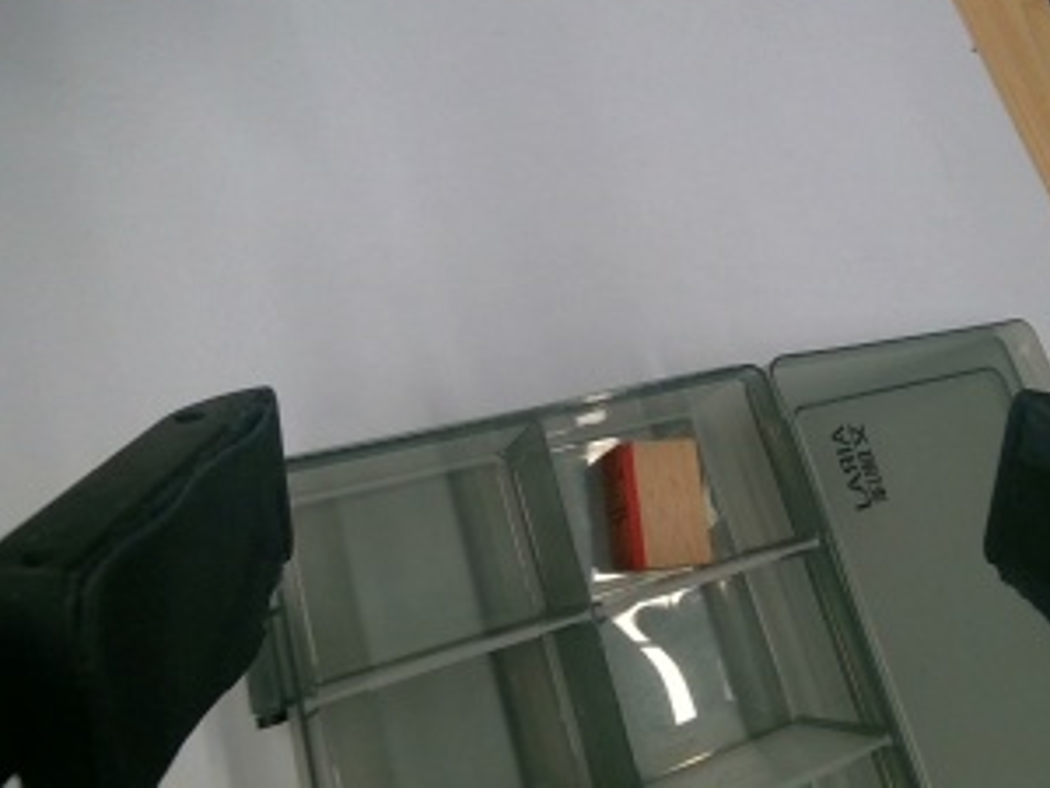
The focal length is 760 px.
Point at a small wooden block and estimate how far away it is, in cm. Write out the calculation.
Position in the image: (649, 467)
Edge pixels: (651, 444), (663, 566)
Span in pixels = sqrt((663 - 651)**2 + (566 - 444)**2) = 123 px
Physical span ~ 3.3 cm
Distance = focal length * physical span / span in pixels = 760 * 3.3 / 123 = 20.4 cm
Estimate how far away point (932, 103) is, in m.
0.33
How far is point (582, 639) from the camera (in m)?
0.18
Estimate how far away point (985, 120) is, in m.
0.33
